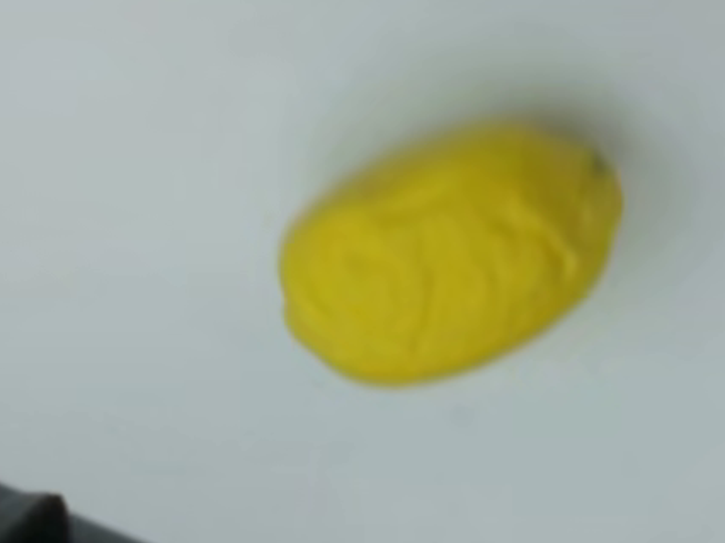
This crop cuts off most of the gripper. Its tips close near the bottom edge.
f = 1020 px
How far are the gripper fingertips from the lemon? I need it in millimetres. Reply in plain English.
Around 102 millimetres, I'd say.
